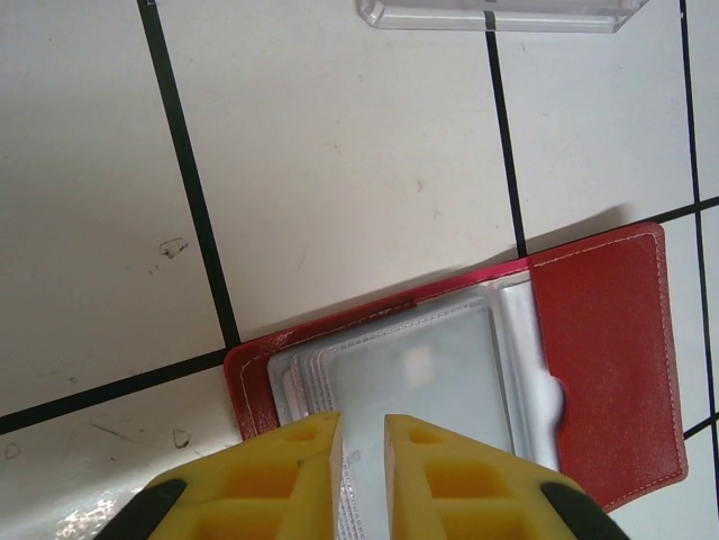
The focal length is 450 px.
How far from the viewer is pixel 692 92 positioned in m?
0.183

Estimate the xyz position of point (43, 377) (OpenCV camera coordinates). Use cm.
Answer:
(-7.1, 2.4, 10.0)

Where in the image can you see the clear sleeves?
(416,360)

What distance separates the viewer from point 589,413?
0.158 metres

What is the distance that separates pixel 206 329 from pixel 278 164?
0.153 feet

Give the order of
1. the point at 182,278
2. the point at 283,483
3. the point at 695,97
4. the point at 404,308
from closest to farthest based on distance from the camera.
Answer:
the point at 283,483 < the point at 182,278 < the point at 404,308 < the point at 695,97

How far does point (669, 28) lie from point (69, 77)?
210 millimetres

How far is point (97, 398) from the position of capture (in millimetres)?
104

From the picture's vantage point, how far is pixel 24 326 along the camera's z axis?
9.8 cm

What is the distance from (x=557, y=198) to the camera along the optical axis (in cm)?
15.8

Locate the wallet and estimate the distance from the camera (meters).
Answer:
[612, 360], 0.160 meters

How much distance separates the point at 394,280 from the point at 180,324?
0.061 meters

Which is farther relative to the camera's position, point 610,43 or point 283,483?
point 610,43

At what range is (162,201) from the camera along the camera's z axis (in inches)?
4.22

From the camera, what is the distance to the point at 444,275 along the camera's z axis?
0.462 ft

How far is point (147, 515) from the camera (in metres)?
0.056

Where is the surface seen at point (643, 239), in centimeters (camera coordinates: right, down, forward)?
(10.3, -1.2, 15.9)

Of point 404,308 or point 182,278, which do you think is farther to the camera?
point 404,308
